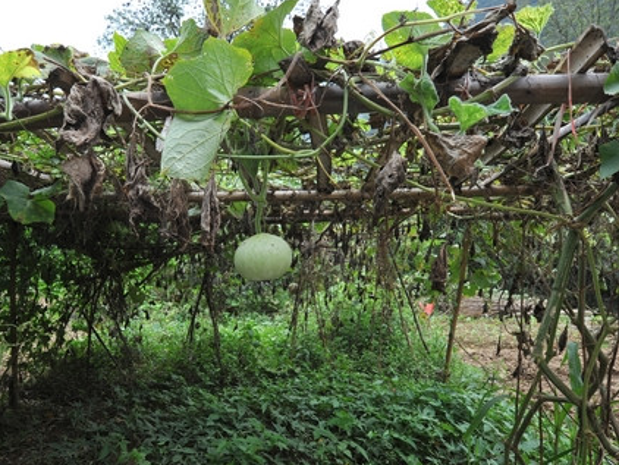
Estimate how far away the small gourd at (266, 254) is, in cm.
85.5
